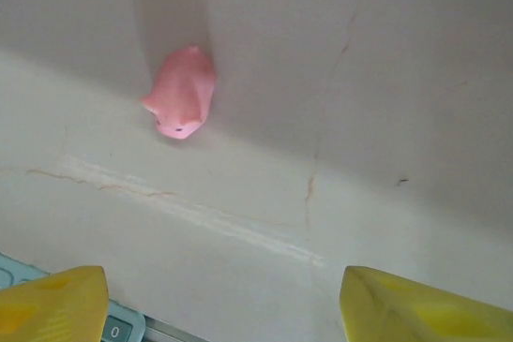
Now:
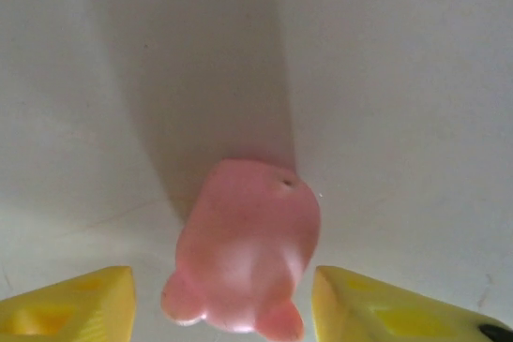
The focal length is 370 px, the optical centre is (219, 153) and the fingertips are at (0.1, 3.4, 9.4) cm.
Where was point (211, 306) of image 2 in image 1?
[161, 106]
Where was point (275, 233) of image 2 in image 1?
[189, 71]
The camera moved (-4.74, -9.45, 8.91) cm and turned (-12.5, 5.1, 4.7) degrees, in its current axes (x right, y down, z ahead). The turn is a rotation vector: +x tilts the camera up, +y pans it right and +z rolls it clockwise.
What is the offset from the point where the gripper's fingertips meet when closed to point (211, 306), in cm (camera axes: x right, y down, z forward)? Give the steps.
Match in image 1: (161, 106)
Lens distortion: small
With the camera's turn undone = (161, 106) rotated by (12.5, -5.1, -4.7) degrees = (115, 25)
Disparity in y = 25 − 306 = -281 px
Pixels from centre = 25 − 153 = -128 px
Depth = (focal length × move down − pixels from centre × move ahead) / disparity = (370 × (-9.45) − (-128) × 8.91) / (-281) = (-3496.5 − (-1140.48)) / (-281) = -2356.02 / (-281) = 8.4 cm
Right of the camera = (x − centre x) × depth / focal length = (211 − 219) × 8.4 / 370 = -0.2 cm
Down from the camera = (y − centre y) × depth / focal length = (306 − 153) × 8.4 / 370 = 3.5 cm
From the fingertips = (right, down, depth) − fingertips = (-0.2, 3.5, 8.4) − (0.1, 3.4, 9.4) = (-0.3, 0.1, -1.0) cm
Between the fingers? yes
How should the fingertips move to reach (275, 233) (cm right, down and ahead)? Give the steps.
Match in image 1: (189, 71)
Lens distortion: small
With the camera's turn undone = (189, 71) rotated by (12.5, -5.1, -4.7) degrees = (141, -17)
Disparity in y = -17 − 233 = -250 px
Pixels from centre = -17 − 153 = -170 px
Depth = (focal length × move down − pixels from centre × move ahead) / disparity = (370 × (-9.45) − (-170) × 8.91) / (-250) = (-3496.5 − (-1514.7)) / (-250) = -1981.8 / (-250) = 7.9 cm
Right of the camera = (x − centre x) × depth / focal length = (275 − 219) × 7.9 / 370 = 1.2 cm
Down from the camera = (y − centre y) × depth / focal length = (233 − 153) × 7.9 / 370 = 1.7 cm
From the fingertips = (right, down, depth) − fingertips = (1.2, 1.7, 7.9) − (0.1, 3.4, 9.4) = (1.1, -1.7, -1.5) cm
Between the fingers? no
